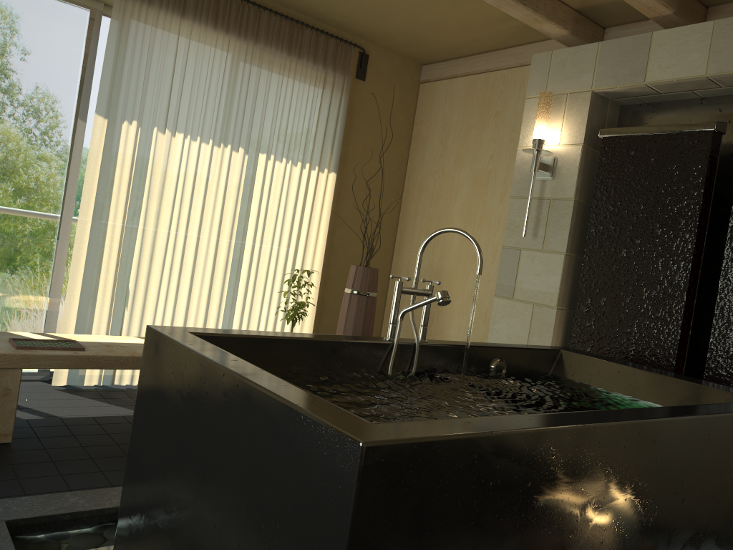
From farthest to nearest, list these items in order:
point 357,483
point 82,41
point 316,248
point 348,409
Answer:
point 316,248 > point 82,41 > point 348,409 > point 357,483

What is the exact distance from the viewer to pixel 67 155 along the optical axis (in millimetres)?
3809

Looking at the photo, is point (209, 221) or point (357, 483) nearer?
point (357, 483)

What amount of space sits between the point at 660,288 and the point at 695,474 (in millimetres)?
1485

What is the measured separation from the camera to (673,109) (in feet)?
11.4

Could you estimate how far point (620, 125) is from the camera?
372 centimetres

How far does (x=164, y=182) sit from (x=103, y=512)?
231 cm

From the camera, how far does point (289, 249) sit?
457 centimetres

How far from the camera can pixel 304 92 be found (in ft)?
14.8

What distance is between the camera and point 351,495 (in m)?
1.06

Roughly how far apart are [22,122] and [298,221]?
1837 mm

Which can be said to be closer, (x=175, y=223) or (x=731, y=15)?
(x=731, y=15)

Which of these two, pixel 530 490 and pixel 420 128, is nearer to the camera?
pixel 530 490

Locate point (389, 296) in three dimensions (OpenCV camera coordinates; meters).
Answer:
(0.19, 0.25, 5.21)

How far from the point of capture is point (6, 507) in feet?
6.67

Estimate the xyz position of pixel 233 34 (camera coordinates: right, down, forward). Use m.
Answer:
(-0.87, -1.51, 4.15)

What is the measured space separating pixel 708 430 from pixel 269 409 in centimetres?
133

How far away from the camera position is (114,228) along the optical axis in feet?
12.5

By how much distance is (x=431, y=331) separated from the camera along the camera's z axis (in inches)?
189

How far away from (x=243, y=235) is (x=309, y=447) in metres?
3.30

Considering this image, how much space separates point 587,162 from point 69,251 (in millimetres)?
3132

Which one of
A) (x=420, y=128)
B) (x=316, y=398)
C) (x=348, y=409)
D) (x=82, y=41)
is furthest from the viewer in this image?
(x=420, y=128)

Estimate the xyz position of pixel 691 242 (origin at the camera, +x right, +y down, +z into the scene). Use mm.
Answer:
(1558, -110, 3047)
